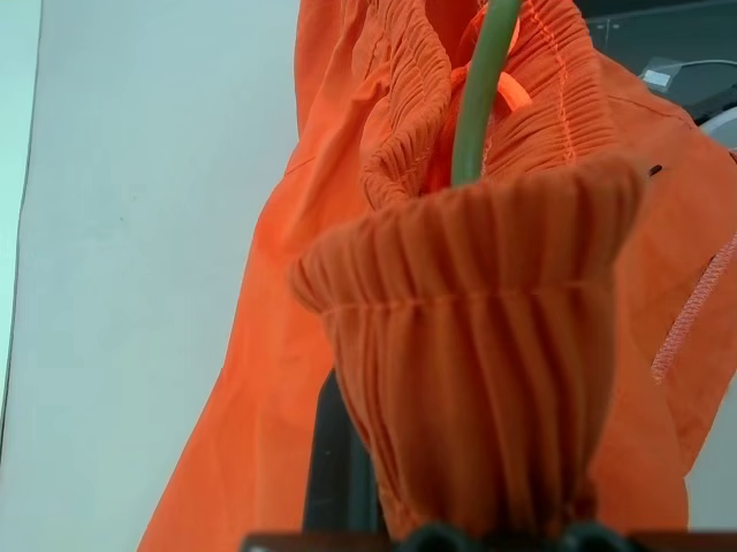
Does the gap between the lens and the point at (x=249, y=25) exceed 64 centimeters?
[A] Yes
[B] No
B
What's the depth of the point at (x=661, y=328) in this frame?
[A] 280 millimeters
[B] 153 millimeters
B
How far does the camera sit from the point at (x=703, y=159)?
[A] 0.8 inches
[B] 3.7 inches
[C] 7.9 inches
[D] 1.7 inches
C
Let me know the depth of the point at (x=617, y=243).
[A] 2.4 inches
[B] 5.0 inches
A
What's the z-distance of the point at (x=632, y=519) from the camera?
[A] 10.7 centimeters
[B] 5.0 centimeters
A
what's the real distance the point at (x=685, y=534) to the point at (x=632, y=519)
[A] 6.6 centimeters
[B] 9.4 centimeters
A
